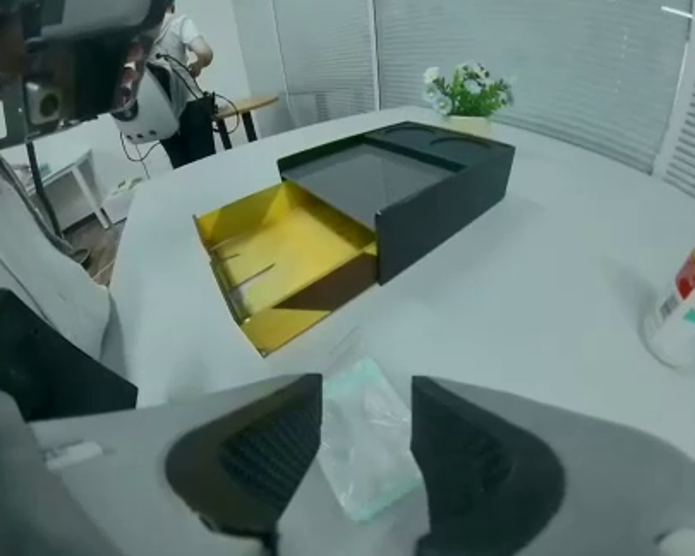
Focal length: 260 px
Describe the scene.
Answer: A gripper's two dark fingers are over a pale table, with a clear plastic packet between them. Beyond it is a dark box with a yellow drawer pulled open, a small pot of flowers, and part of a white container at the right edge. In the background, a person stands near a small wooden table, and there are window blinds behind.
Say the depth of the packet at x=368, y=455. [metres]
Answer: The depth is 0.153 m.
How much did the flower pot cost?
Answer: Can't tell from the photo.
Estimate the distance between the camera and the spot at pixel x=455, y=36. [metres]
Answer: About 0.614 m from the camera.
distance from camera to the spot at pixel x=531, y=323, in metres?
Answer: That's 0.198 m.
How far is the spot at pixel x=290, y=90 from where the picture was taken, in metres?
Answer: 1.701 m or so.
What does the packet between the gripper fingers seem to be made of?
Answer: Clear, thin plastic.
